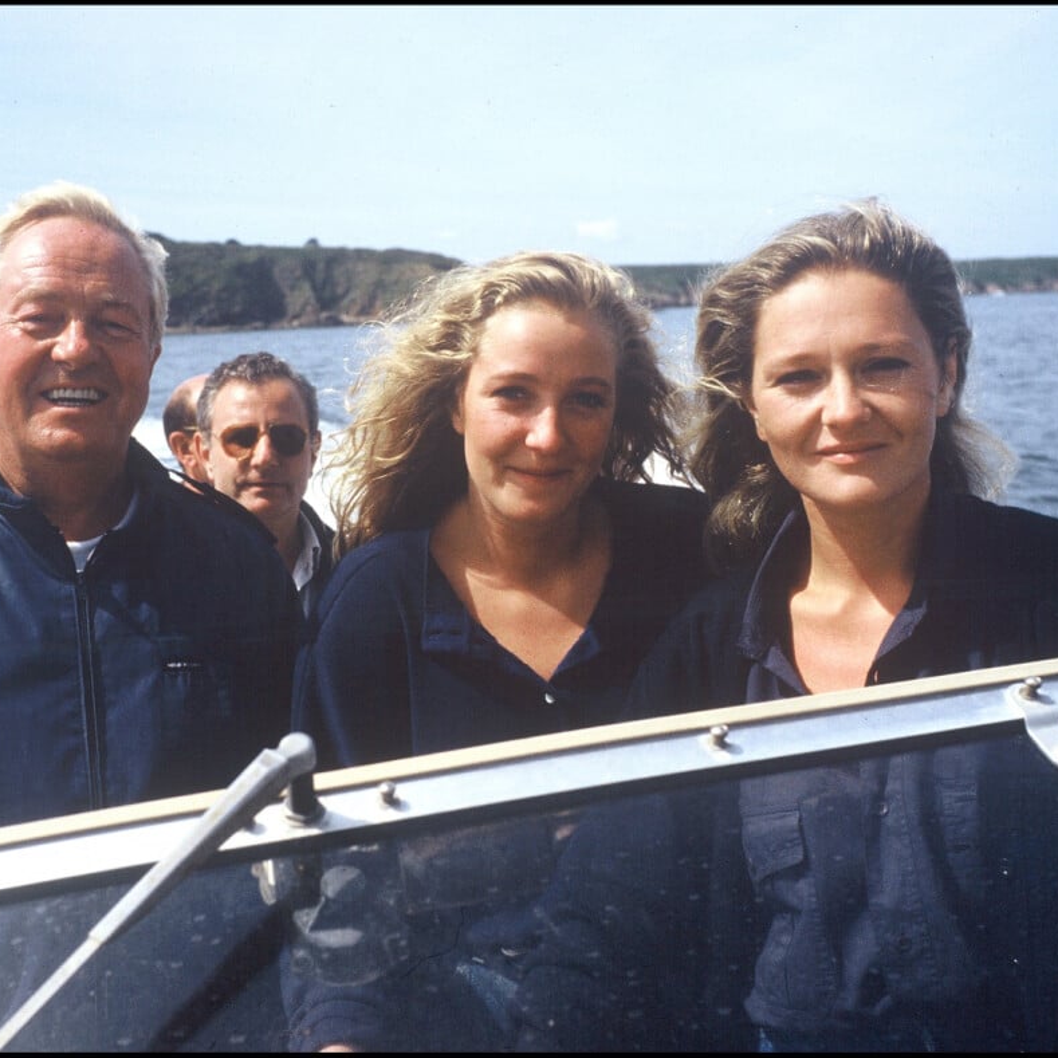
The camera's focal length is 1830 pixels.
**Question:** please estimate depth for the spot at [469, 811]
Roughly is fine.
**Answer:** 1.5 m

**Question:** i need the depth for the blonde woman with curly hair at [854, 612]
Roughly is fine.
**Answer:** 1.8 m

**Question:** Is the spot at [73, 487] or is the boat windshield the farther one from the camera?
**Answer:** the spot at [73, 487]

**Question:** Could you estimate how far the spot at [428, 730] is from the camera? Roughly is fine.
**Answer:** 1.8 m

